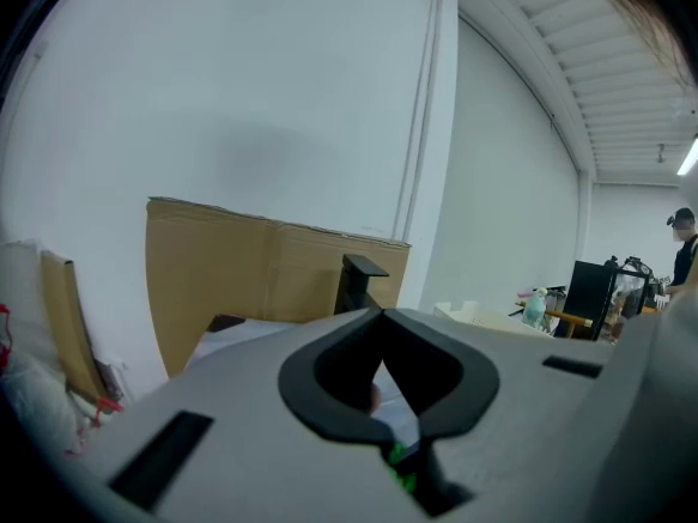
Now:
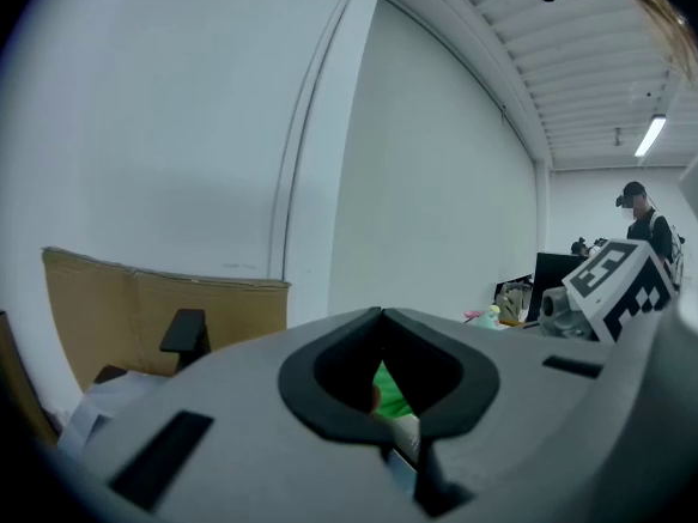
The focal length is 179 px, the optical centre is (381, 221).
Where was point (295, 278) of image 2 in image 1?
[413, 242]
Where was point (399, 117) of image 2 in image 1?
[469, 124]
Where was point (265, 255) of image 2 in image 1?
[392, 221]
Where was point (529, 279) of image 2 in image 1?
[563, 289]
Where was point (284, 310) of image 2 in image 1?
[404, 268]
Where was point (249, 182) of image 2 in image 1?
[386, 166]
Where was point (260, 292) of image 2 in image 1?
[391, 249]
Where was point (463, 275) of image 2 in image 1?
[507, 272]
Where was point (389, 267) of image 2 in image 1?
[454, 252]
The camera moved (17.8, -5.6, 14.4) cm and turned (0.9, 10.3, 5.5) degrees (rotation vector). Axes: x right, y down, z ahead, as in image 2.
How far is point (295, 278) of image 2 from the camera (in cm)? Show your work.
In image 1: (413, 242)
Lens distortion: too large to triangulate
Depth: about 33.5 cm
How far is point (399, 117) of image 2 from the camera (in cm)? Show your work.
In image 1: (469, 124)
Lens distortion: too large to triangulate
Depth: about 76.1 cm
